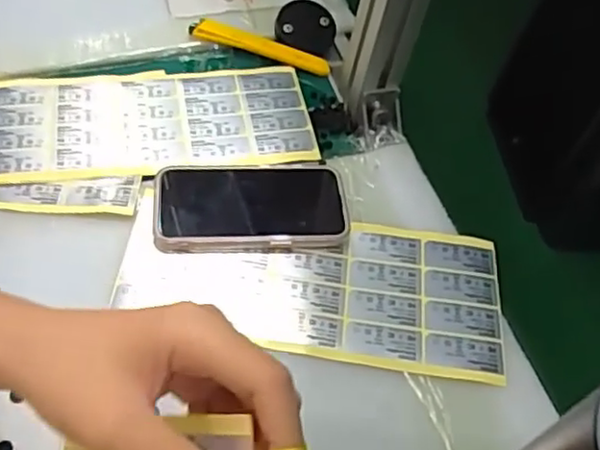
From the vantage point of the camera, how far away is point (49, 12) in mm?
642

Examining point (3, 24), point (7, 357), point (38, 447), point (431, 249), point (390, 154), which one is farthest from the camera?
point (3, 24)

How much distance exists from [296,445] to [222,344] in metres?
0.043

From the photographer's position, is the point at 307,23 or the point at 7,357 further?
the point at 307,23

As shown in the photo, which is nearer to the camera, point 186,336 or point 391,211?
point 186,336

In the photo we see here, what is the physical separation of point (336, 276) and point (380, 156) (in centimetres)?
12.9

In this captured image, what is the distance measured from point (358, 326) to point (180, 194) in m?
0.171

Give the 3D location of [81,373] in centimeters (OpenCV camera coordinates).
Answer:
(-8.2, 5.6, 24.0)

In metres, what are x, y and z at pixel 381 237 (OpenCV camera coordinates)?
(0.063, 0.010, 0.517)

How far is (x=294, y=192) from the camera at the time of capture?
0.522 metres

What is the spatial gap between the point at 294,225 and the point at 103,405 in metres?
0.279

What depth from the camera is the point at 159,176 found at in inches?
20.51

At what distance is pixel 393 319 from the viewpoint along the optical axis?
47.5 centimetres

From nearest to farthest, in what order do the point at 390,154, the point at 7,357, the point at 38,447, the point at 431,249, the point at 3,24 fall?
the point at 7,357
the point at 38,447
the point at 431,249
the point at 390,154
the point at 3,24

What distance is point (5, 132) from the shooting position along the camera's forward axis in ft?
1.750

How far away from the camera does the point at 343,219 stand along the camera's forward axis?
1.672 ft

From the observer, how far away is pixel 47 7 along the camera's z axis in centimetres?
64.3

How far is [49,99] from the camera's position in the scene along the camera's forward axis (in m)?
0.559

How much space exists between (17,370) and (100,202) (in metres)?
0.260

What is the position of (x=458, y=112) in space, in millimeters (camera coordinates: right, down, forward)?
(158, -112, 666)

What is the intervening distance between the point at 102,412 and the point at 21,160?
1.132 feet

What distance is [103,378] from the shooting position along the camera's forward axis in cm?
23.4

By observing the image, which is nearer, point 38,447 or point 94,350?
point 94,350
